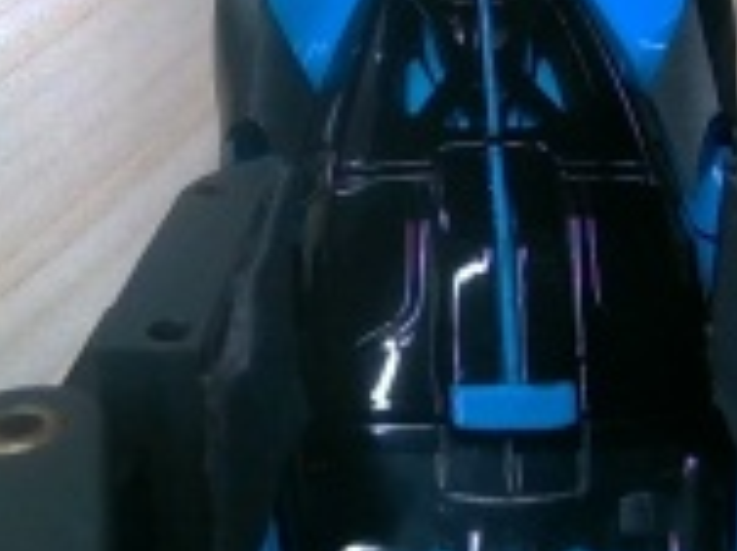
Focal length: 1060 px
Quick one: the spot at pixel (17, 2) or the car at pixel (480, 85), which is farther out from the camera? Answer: spot at pixel (17, 2)
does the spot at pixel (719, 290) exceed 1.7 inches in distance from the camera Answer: yep
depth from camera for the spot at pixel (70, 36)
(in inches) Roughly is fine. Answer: 6
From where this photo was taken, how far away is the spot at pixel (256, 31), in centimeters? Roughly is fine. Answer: 11
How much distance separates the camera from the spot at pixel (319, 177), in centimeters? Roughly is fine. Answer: 10
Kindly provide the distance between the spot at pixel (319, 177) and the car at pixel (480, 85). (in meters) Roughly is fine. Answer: 0.02
